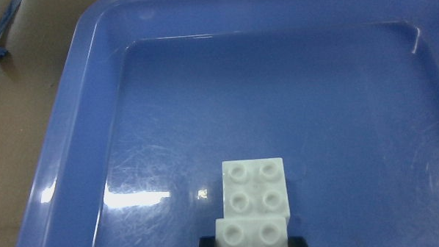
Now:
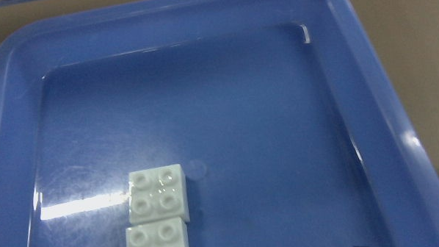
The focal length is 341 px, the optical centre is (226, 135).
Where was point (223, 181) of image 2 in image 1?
[325, 185]
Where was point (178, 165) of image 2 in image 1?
[281, 160]
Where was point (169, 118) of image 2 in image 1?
[263, 108]
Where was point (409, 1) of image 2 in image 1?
out of view
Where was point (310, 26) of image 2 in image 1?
[427, 27]
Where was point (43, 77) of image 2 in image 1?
[126, 48]
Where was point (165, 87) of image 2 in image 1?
[259, 74]
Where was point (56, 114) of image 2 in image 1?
[137, 88]
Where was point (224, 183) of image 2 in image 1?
[326, 188]
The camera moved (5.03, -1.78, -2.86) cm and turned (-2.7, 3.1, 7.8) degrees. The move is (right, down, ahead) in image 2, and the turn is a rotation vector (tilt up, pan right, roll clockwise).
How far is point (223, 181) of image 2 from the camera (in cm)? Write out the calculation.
In image 1: (325, 185)
Lens distortion: small
Without the rotation = (325, 185) rotated by (2.7, -3.1, -7.8) degrees = (310, 156)
Disparity in x = 310 - 223 = 87 px
Pixels from centre = 310 - 226 = 84 px
Depth = (focal length * move right - pixels from centre * move ahead) / disparity = (341 * 5.03 - 84 * (-2.86)) / 87 = (1715.23 - (-240.24)) / 87 = 1955.47 / 87 = 22.5 cm
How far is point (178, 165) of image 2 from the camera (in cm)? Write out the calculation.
In image 1: (281, 160)
Lens distortion: small
Without the rotation = (281, 160) rotated by (2.7, -3.1, -7.8) degrees = (264, 137)
Disparity in x = 264 - 178 = 86 px
Pixels from centre = 264 - 226 = 38 px
Depth = (focal length * move right - pixels from centre * move ahead) / disparity = (341 * 5.03 - 38 * (-2.86)) / 86 = (1715.23 - (-108.68)) / 86 = 1823.91 / 86 = 21.2 cm
